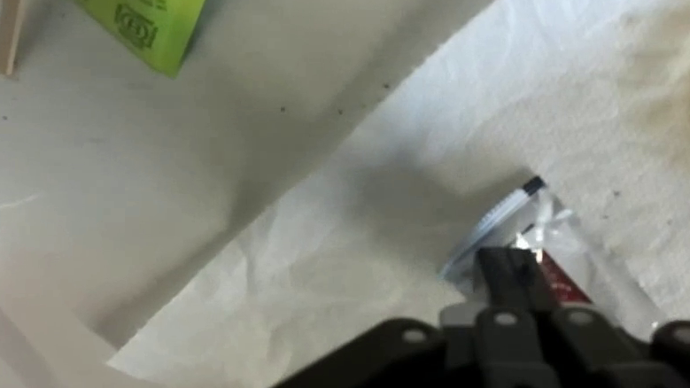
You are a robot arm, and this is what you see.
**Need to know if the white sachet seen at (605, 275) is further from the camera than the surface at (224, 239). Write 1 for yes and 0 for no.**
0

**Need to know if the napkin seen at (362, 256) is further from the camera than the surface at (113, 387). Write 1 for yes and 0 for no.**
0

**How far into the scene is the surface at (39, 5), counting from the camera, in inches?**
7.8 inches

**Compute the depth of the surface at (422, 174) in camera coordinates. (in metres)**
0.178 metres

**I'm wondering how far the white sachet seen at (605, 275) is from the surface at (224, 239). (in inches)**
4.5 inches

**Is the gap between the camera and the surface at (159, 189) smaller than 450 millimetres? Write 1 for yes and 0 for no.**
1

